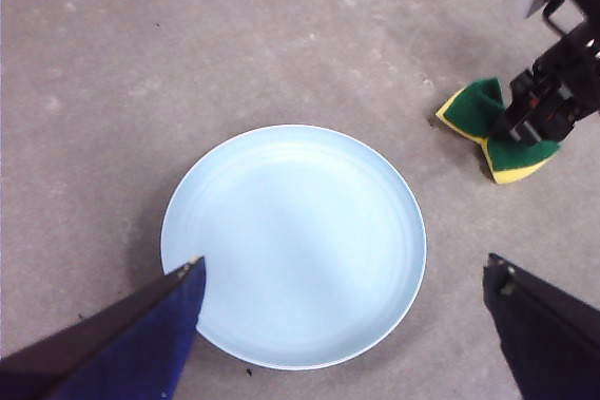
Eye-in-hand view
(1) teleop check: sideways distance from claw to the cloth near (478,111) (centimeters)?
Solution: Right 12.6 centimeters
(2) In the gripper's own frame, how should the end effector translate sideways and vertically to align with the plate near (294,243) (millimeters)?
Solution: Left 41 millimeters / down 116 millimeters
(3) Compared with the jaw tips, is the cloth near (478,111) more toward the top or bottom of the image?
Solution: Top
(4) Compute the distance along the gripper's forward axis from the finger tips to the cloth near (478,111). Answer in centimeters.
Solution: About 33.5 centimeters
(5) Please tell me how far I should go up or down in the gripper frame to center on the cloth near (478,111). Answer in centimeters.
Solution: Down 3.1 centimeters
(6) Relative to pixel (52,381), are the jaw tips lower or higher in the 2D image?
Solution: Higher
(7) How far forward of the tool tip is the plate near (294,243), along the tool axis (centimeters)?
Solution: About 23.0 centimeters
